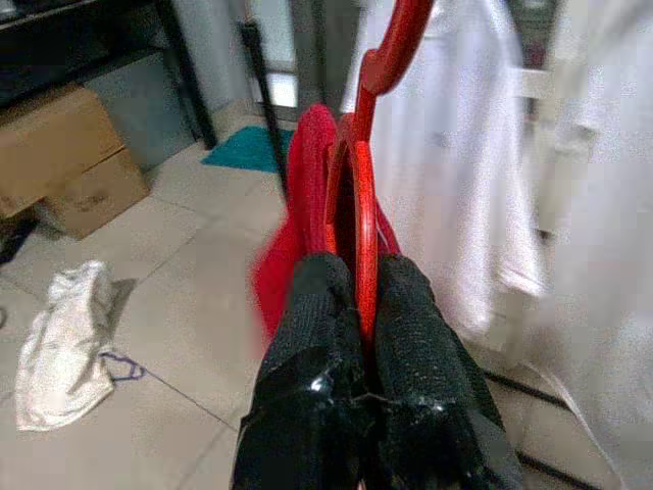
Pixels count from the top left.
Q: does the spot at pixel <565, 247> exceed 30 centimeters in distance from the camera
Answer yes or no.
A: Yes
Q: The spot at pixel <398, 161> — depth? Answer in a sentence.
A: Seen from the camera, the spot at pixel <398, 161> lies at a depth of 52.8 centimeters.
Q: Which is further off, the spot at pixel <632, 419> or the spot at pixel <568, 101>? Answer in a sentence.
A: Between the spot at pixel <632, 419> and the spot at pixel <568, 101>, the more distant from the lens is the spot at pixel <632, 419>.
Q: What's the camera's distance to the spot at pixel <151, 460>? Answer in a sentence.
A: The distance from the camera to the spot at pixel <151, 460> comes out to 84.5 centimeters.
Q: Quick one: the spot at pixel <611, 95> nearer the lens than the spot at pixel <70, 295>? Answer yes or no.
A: Yes
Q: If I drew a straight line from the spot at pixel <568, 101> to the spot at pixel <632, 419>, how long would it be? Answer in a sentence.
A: A string stretched from the spot at pixel <568, 101> to the spot at pixel <632, 419> would measure 45.3 centimeters.
